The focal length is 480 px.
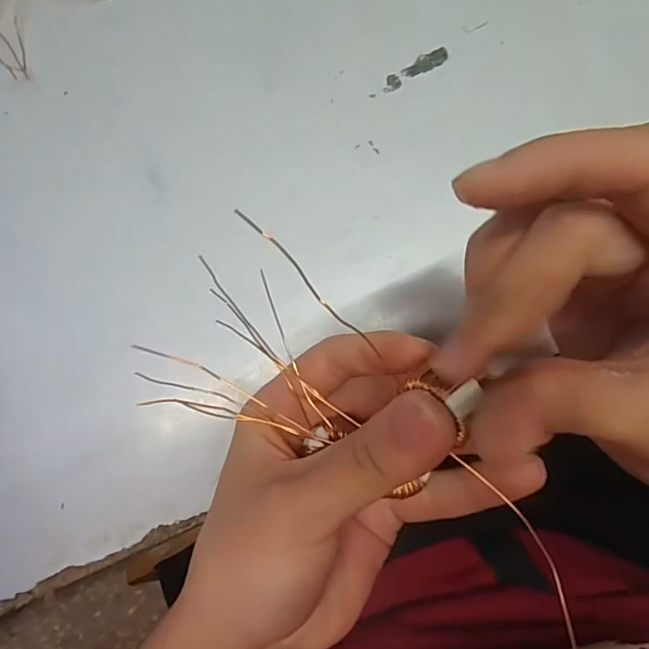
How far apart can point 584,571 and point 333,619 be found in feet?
0.686

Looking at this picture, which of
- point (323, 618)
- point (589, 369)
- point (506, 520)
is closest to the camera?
point (589, 369)

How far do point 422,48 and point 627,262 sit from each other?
0.160 metres

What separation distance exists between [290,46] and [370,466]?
0.675ft

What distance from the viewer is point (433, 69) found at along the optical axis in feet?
0.765

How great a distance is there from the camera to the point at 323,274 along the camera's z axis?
0.743 feet

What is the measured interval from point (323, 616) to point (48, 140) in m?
0.249

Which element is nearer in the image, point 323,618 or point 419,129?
point 323,618

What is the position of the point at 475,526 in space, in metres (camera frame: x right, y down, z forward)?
(0.085, 0.117, 0.291)

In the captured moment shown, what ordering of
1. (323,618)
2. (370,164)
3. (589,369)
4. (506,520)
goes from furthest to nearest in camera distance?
(506,520) → (370,164) → (323,618) → (589,369)

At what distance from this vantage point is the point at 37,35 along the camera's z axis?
0.766ft

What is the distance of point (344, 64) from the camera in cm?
23.4

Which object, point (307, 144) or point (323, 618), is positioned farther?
point (307, 144)

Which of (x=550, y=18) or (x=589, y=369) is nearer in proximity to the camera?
(x=589, y=369)

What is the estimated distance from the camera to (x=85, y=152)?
23.1 cm

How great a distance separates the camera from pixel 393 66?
23.4 centimetres

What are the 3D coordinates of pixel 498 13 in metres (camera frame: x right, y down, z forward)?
(0.080, -0.146, 0.232)

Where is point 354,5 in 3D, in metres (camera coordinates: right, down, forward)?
(0.013, -0.157, 0.236)

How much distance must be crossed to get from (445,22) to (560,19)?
5.2cm

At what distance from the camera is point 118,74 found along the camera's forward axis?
23.4 cm

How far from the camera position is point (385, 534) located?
17.3 centimetres

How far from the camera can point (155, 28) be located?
236 millimetres

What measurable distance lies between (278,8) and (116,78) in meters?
0.090
